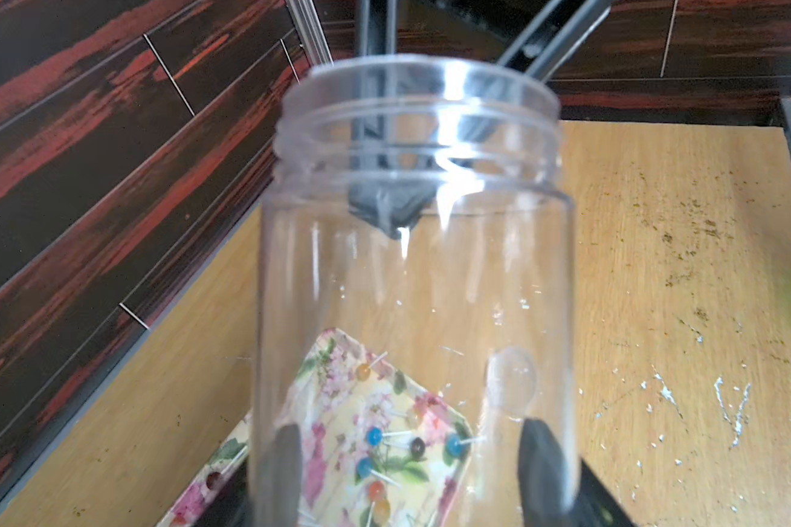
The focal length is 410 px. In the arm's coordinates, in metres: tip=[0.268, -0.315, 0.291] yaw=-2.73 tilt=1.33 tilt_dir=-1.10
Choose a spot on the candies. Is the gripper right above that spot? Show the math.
Candies: at (374, 435)
Going straight down, the gripper lands at: (403, 442)
Error right in the image ~ 0.006 m, ignoring height (the point only appears left of the landing spot because of the viewpoint)
Error up in the image ~ -0.014 m
Image right, in the arm's axes = (cos(yaw), sin(yaw)) = (cos(-2.73), sin(-2.73)) = (-0.916, -0.400)
Image up, in the arm's axes = (-sin(yaw), cos(yaw)) = (0.400, -0.916)
Move = error right * image right + error up * image up = 0.006 * (-0.916, -0.400) + (-0.014) * (0.400, -0.916) = (-0.011, 0.010) m
Target = tip + move = (0.268, -0.315) + (-0.011, 0.010) = (0.257, -0.305) m
Length of the move = sqrt((-0.011)**2 + 0.010**2) = 0.015 m
Lined up (within 0.02 m)? 0.015 < 0.02, so yes
